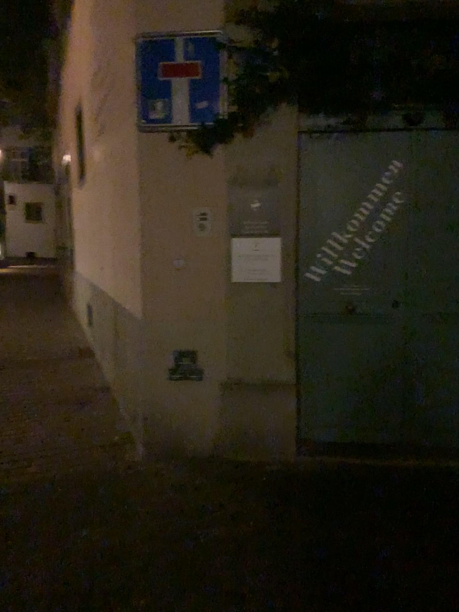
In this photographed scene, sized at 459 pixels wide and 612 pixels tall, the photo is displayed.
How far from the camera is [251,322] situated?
3.19m

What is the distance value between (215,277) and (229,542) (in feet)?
5.02

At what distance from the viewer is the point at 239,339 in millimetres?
3240

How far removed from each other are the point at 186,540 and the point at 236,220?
1.79 metres

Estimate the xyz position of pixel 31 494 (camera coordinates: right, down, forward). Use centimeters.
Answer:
(-113, 112, 292)

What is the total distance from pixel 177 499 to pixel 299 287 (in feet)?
4.68

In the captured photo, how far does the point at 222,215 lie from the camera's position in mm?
3117

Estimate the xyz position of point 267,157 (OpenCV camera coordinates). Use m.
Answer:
(0.24, -0.85, 3.05)

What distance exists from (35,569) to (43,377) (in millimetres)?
2913

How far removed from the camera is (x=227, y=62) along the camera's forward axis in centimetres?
296

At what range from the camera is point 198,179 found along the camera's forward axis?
3176 mm

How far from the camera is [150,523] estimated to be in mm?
2547

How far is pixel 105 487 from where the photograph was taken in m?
2.95

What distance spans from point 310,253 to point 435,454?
150cm

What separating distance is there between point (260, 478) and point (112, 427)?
4.50 ft

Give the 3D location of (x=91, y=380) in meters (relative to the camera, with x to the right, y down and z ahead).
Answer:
(-1.33, 0.78, 4.91)

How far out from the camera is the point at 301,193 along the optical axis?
305cm

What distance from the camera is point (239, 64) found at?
2.87 m
